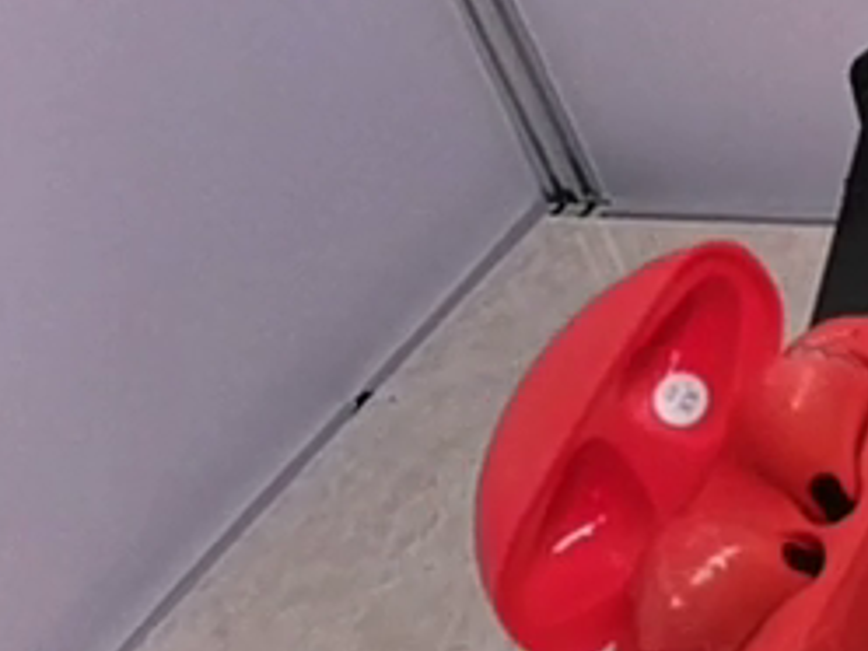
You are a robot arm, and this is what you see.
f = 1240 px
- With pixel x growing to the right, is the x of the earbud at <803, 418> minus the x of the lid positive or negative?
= positive
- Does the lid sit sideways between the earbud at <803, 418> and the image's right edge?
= no
